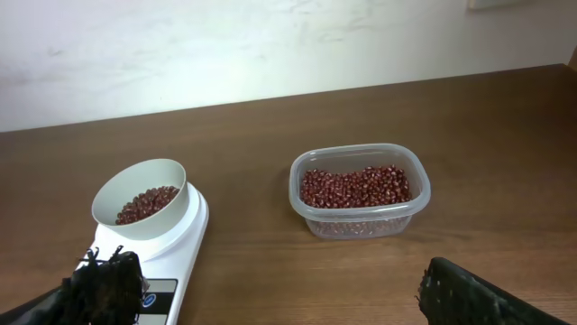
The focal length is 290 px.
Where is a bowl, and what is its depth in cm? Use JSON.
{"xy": [155, 172], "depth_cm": 42.3}
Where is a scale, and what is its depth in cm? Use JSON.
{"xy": [167, 253], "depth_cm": 36.6}
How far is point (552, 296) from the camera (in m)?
0.290
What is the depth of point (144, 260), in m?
0.356
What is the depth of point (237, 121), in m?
0.639
